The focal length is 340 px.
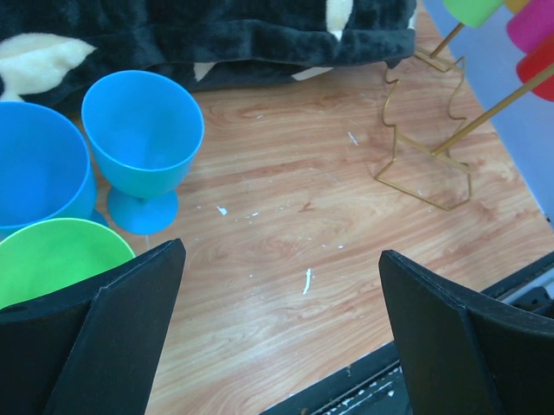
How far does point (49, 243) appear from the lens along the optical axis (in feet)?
0.71

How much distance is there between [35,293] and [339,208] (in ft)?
1.18

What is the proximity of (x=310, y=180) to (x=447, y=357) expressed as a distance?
40.3 centimetres

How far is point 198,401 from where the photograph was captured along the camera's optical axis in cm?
33.4

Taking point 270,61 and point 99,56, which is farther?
point 270,61

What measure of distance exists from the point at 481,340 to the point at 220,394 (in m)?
0.33

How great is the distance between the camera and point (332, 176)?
1.638 feet

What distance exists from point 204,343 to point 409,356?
28.7 cm

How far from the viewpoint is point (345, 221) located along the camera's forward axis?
0.48 metres

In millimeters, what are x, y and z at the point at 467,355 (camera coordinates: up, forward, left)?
(-34, 78, -43)

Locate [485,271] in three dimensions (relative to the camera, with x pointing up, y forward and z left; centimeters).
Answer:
(-9.9, 54.8, -33.2)

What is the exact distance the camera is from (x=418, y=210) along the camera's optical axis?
21.24 inches

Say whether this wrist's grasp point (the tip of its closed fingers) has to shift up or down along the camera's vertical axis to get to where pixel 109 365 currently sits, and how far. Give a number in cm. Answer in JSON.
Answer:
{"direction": "down", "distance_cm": 2.2}

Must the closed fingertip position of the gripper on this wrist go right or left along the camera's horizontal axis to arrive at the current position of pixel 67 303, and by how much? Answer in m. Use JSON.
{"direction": "left", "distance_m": 0.049}

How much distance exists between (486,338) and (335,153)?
1.519 ft

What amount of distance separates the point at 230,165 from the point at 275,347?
230mm

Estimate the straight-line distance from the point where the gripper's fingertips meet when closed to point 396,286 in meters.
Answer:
0.05

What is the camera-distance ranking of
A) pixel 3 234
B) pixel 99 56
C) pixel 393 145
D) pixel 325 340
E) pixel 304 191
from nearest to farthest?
pixel 3 234, pixel 99 56, pixel 325 340, pixel 304 191, pixel 393 145

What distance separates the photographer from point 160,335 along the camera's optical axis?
12.3 cm

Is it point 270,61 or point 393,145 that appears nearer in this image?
point 270,61

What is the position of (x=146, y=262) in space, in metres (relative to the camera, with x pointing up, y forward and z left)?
(-0.017, 0.114, 0.046)

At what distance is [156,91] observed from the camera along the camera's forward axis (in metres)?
0.27

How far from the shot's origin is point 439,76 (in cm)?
70.1

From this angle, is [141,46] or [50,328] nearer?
[50,328]

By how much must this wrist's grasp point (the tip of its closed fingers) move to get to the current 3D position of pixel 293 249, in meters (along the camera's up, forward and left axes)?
(-0.031, 0.283, -0.014)

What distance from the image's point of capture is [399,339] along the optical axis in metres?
0.12

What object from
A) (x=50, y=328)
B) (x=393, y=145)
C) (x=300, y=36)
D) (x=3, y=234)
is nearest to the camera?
(x=50, y=328)
